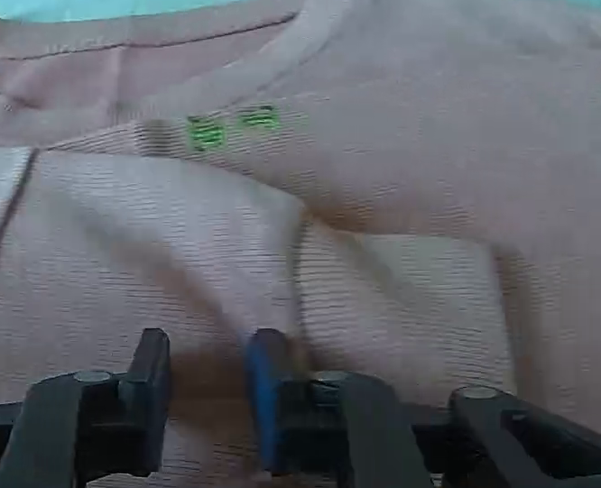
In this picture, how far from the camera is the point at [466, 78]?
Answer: Approximately 22.3 cm.
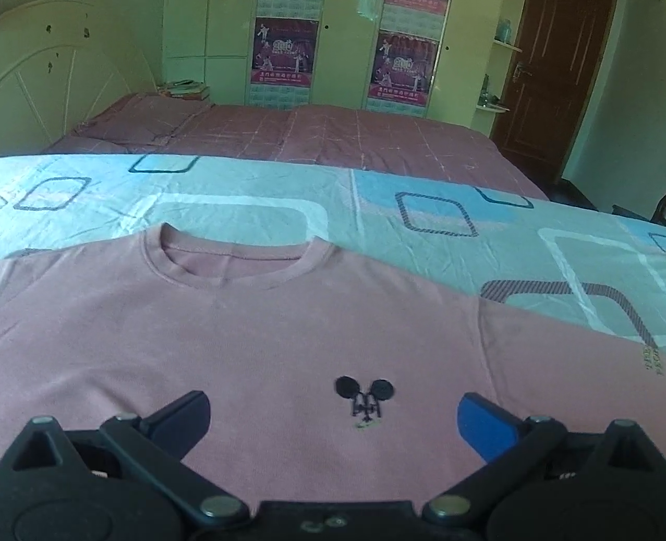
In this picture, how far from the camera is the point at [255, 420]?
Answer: Approximately 24.6 cm.
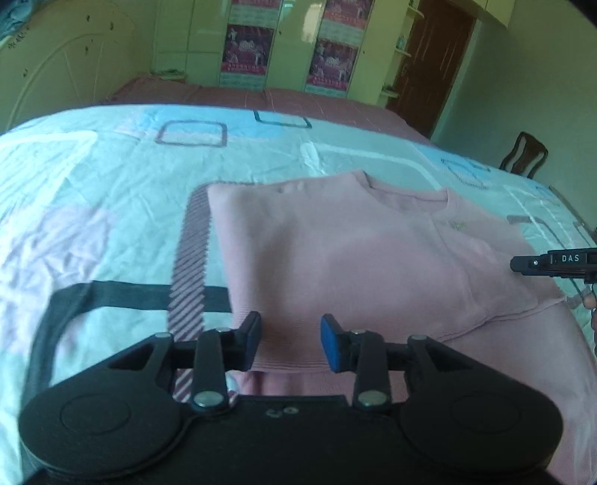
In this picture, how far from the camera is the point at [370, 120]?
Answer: Approximately 145.5 cm.
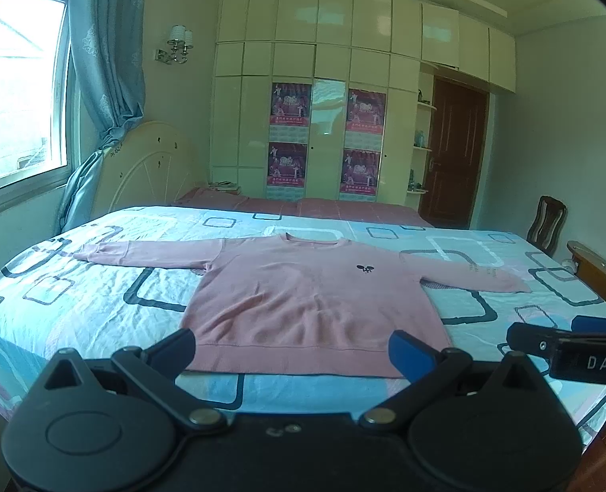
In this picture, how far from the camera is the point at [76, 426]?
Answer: Approximately 4.1 cm.
